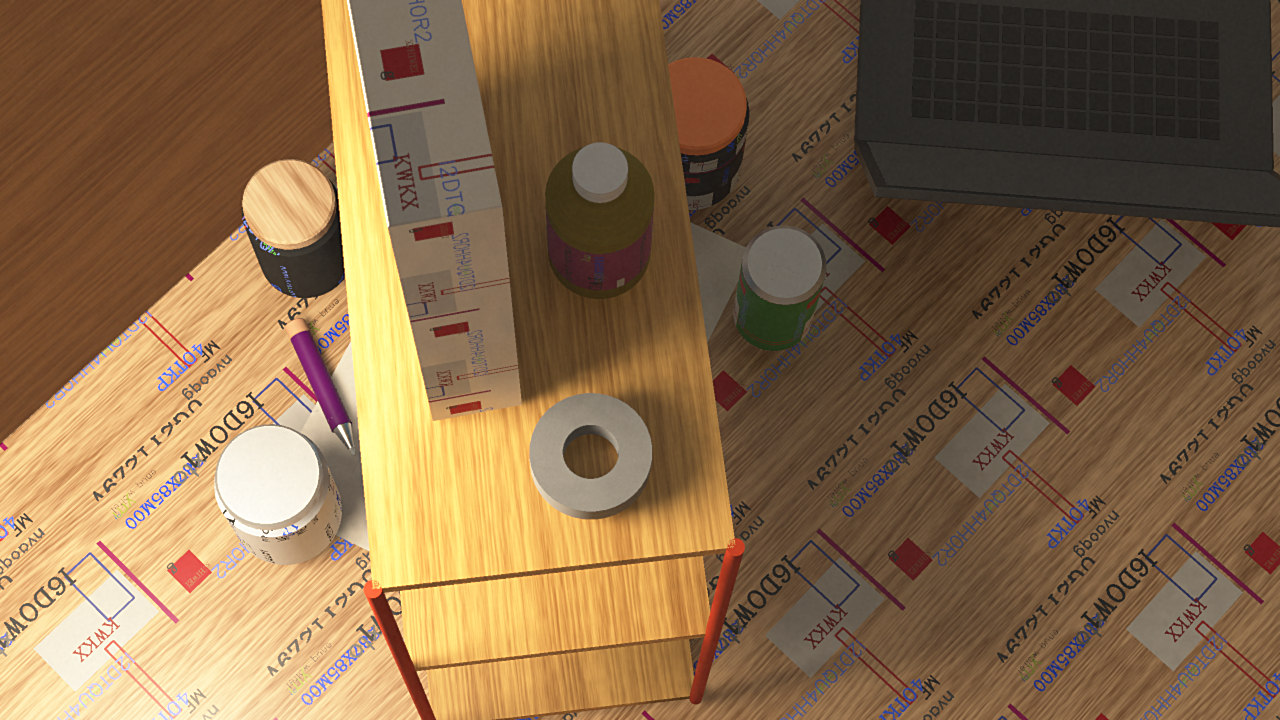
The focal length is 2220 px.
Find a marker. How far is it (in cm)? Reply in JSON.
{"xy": [321, 381], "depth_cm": 179.8}
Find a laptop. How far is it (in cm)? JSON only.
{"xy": [1071, 106], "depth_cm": 189.5}
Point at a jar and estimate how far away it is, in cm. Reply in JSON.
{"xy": [709, 128], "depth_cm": 175.9}
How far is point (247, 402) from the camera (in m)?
1.810
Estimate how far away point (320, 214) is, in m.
1.732
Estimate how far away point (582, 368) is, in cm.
129.4
